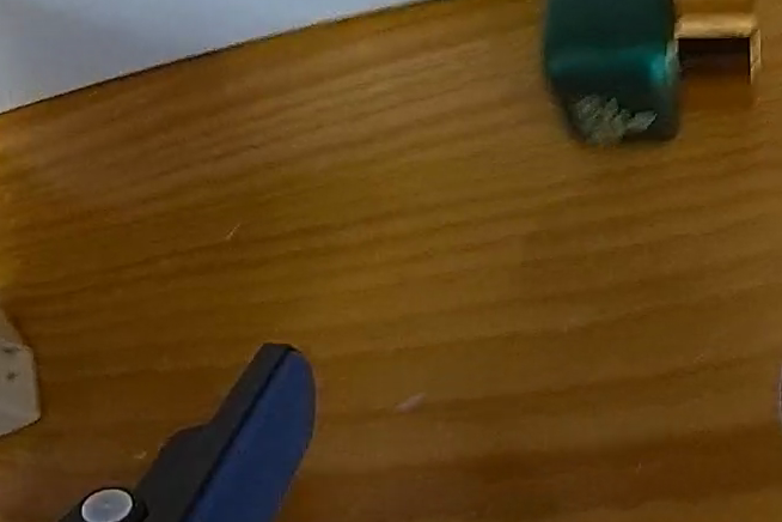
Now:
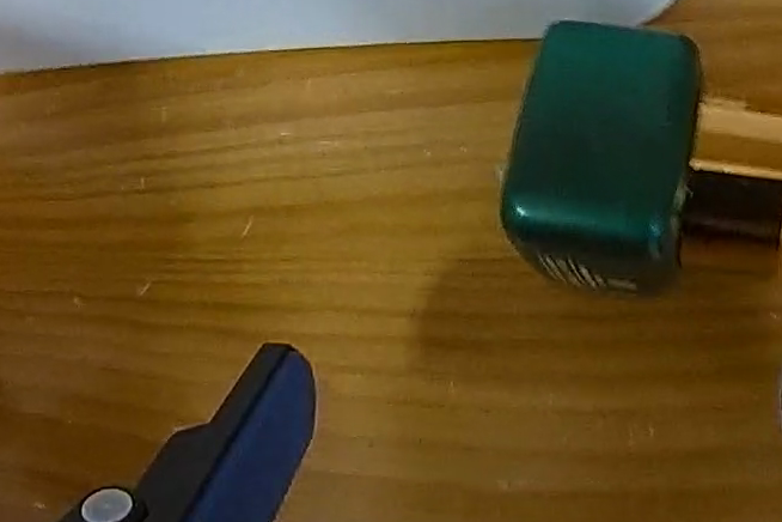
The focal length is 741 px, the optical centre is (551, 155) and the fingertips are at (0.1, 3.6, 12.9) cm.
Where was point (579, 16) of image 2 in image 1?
out of view
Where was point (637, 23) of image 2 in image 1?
out of view
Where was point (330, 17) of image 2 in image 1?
out of view
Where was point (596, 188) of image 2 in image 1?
[610, 41]
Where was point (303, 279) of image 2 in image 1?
[378, 193]
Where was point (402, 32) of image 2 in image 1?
out of view
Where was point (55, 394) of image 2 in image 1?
[149, 350]
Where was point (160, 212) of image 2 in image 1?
[238, 169]
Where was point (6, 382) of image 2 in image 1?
[97, 352]
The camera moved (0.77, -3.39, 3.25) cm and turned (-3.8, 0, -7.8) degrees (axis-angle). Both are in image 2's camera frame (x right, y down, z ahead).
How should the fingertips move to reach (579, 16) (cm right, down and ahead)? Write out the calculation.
In image 1: out of view, so can't triangulate
Depth ≈ 14.0 cm
Right of the camera = (x - centre x) × depth / focal length = (579 - 551) × 14.0 / 741 = 0.5 cm
Down from the camera = (y - centre y) × depth / focal length = (16 - 155) × 14.0 / 741 = -2.6 cm
From the fingertips = (right, down, depth) - fingertips = (0.5, -2.6, 14.0) - (0.1, 3.6, 12.9) = (0.4, -6.2, 1.1) cm
Between the fingers? no
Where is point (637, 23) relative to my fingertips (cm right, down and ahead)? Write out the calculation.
In image 1: out of view, so can't triangulate
Depth ≈ 14.4 cm
Right of the camera = (x - centre x) × depth / focal length = (637 - 551) × 14.4 / 741 = 1.7 cm
Down from the camera = (y - centre y) × depth / focal length = (23 - 155) × 14.4 / 741 = -2.6 cm
From the fingertips = (right, down, depth) - fingertips = (1.7, -2.6, 14.4) - (0.1, 3.6, 12.9) = (1.6, -6.2, 1.5) cm
Between the fingers? no
